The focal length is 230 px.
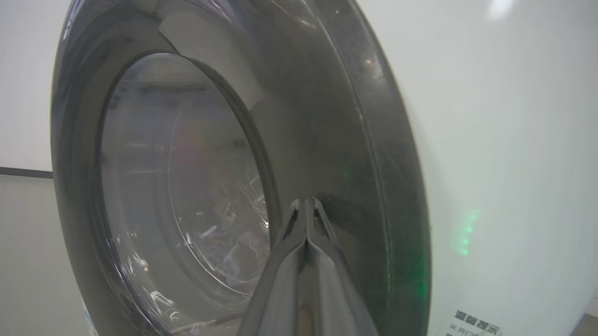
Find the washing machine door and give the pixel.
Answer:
(327, 117)

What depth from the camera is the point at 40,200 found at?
91.2cm

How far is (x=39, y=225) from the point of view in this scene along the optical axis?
0.800 m

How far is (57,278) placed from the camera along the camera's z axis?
60.4 centimetres
